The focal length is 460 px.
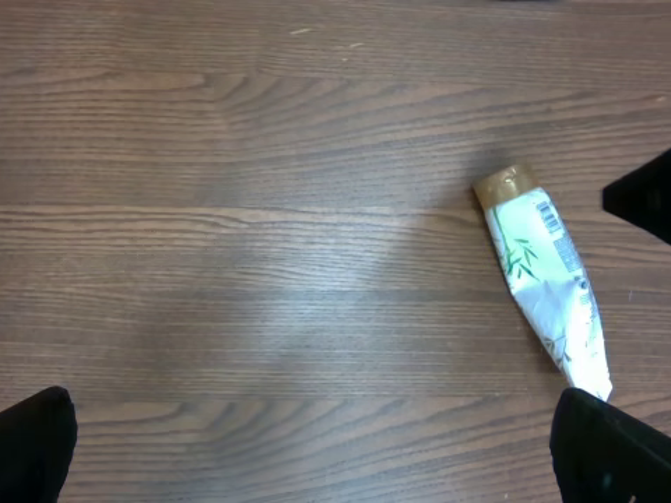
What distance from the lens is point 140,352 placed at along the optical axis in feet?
1.191

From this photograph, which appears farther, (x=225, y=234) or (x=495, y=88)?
(x=495, y=88)

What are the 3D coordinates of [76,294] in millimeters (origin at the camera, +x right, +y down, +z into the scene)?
(-216, 35, 362)

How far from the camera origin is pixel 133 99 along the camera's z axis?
0.390 meters

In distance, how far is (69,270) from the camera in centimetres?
36.3

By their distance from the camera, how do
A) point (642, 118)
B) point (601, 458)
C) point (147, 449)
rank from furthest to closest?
point (642, 118)
point (147, 449)
point (601, 458)

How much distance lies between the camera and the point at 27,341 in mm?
351

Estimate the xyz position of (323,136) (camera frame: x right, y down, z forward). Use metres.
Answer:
(-0.012, -0.104, 0.410)

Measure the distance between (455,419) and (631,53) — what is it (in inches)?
15.63

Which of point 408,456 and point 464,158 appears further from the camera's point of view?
point 464,158

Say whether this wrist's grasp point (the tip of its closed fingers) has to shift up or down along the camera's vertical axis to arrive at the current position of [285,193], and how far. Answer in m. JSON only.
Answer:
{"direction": "up", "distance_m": 0.085}

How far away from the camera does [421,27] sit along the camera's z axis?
0.439m

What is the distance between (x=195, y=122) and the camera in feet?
1.295

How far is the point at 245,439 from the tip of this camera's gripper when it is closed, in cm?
30.4

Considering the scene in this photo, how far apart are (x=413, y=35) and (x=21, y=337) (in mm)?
438

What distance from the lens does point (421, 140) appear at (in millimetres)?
423

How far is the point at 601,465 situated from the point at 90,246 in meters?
0.386

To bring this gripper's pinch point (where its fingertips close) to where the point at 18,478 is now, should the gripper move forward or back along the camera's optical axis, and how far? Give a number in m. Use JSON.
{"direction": "back", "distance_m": 0.017}

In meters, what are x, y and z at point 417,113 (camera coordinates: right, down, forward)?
(0.075, -0.127, 0.426)

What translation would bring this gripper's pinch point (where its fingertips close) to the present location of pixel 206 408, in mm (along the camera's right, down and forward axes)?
(-99, 95, 270)

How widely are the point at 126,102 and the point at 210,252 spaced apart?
0.504ft

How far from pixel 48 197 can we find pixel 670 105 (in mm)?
588

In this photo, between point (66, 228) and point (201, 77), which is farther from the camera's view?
point (201, 77)

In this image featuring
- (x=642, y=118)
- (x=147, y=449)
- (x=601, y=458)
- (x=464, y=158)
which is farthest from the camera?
(x=642, y=118)

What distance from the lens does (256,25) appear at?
0.415 meters

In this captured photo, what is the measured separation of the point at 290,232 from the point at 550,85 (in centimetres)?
29.0

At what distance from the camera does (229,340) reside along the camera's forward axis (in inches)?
14.75
